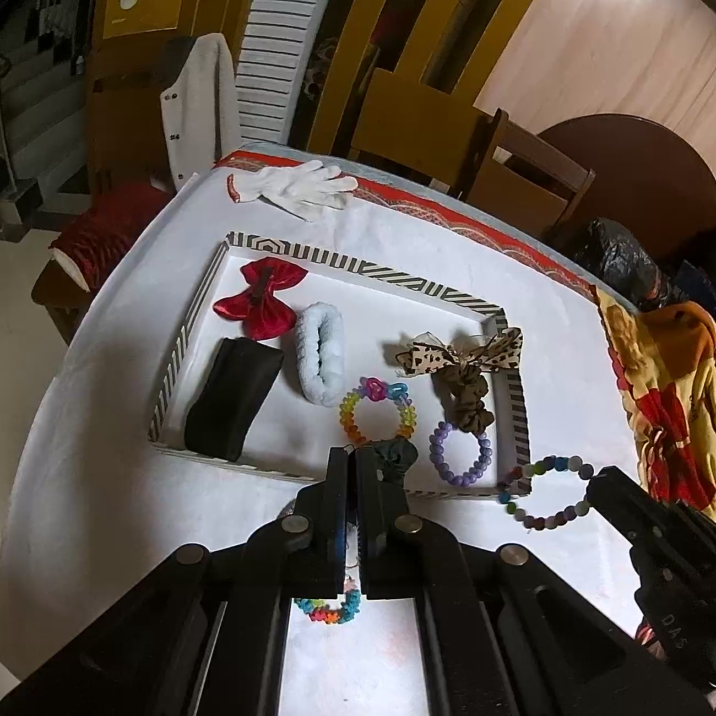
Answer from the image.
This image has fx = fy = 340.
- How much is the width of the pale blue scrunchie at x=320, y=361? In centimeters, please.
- 3.8 centimeters
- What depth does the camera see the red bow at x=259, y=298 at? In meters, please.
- 0.303 meters
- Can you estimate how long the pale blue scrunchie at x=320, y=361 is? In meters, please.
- 0.087 meters
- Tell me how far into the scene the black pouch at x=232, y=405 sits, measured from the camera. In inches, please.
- 9.5 inches
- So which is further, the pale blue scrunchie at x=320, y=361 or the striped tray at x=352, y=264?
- the striped tray
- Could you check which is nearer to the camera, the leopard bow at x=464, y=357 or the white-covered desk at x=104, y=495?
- the white-covered desk
